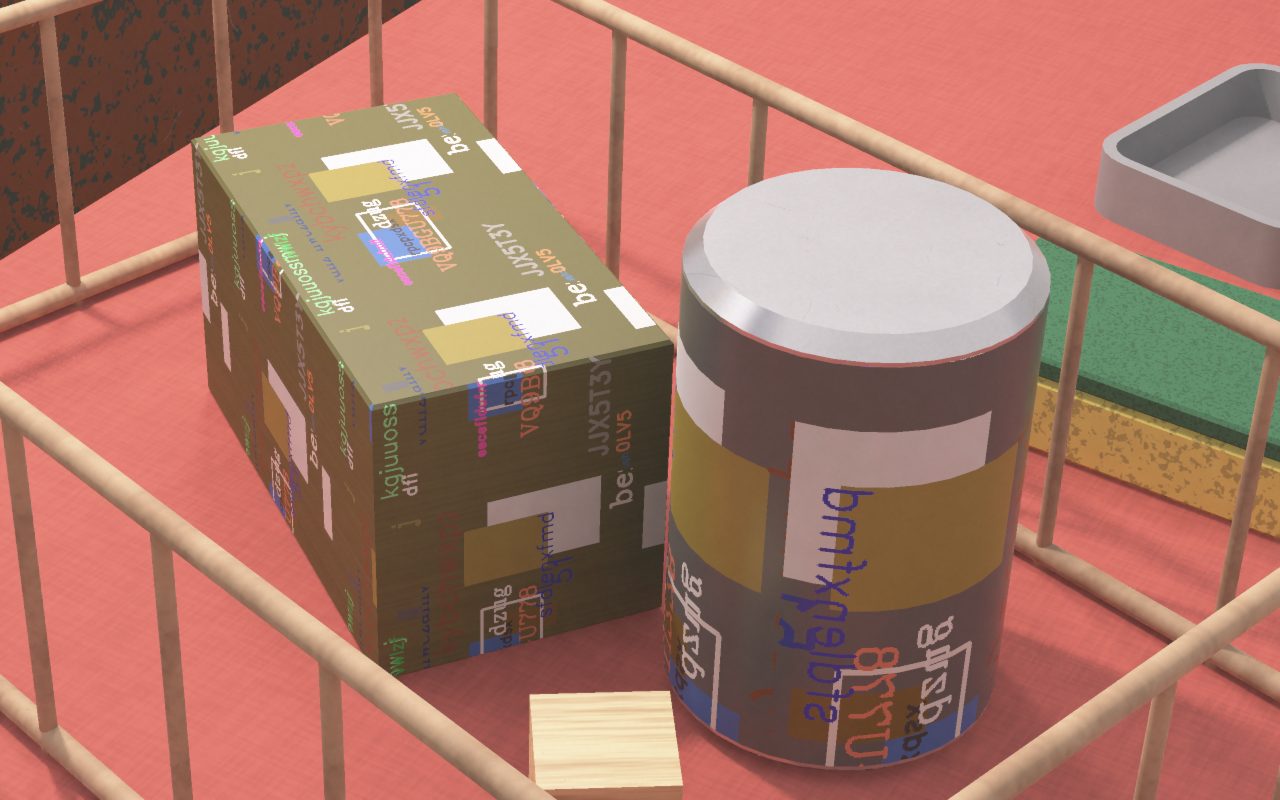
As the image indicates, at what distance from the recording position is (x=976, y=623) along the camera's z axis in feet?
1.76

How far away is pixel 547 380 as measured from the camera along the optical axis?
545 mm

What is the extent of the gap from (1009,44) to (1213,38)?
0.07m

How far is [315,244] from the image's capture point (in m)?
0.58

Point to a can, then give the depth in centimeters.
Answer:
(848, 463), 50.1 centimeters

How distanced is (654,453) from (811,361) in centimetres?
8.5

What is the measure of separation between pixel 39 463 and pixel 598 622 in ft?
0.49

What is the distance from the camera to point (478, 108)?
801mm

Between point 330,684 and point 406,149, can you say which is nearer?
point 330,684

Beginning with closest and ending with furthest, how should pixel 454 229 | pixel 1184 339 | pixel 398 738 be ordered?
1. pixel 398 738
2. pixel 454 229
3. pixel 1184 339

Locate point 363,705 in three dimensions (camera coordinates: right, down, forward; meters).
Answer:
(-0.060, 0.067, 0.563)

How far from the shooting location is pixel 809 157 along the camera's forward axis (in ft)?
2.56

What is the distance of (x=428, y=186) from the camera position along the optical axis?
0.61m

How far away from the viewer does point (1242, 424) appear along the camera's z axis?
0.62 meters

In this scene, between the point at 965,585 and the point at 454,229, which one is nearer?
the point at 965,585

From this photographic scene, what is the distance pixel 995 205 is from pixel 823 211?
0.07 metres

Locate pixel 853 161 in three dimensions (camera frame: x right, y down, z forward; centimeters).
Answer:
(6.4, -7.2, 78.0)

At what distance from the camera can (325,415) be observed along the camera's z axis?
1.848 feet
